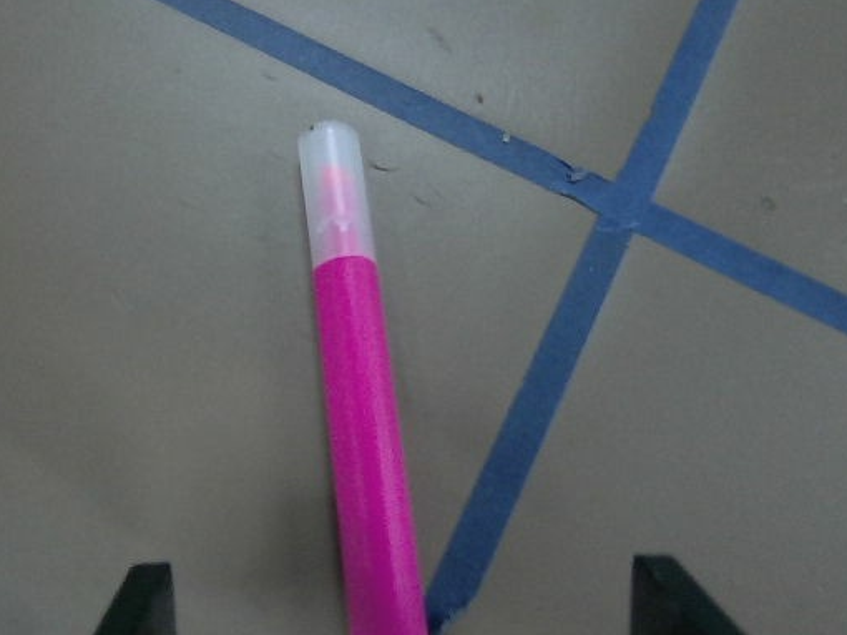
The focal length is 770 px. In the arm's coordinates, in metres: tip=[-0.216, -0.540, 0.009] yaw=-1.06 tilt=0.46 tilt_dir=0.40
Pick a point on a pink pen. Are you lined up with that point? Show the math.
Pink pen: pixel (379, 556)
Where the gripper would land: (397, 580)
Gap right in the picture ≈ -0.004 m
Gap up in the picture ≈ 0.006 m
Picture right, in the arm's axes = (cos(yaw), sin(yaw)) = (cos(-1.06), sin(-1.06)) = (0.489, -0.872)
Picture up, in the arm's axes = (-sin(yaw), cos(yaw)) = (0.872, 0.489)
Move = gap right · picture right + gap up · picture up = -0.004 · (0.489, -0.872) + 0.006 · (0.872, 0.489) = (0.003, 0.006) m
Goal = tip + move = (-0.216, -0.540) + (0.003, 0.006) = (-0.213, -0.534) m
Length of the move = √(0.003² + 0.006²) = 0.007 m
Lined up (within 0.02 m)? 0.007 < 0.02, so yes
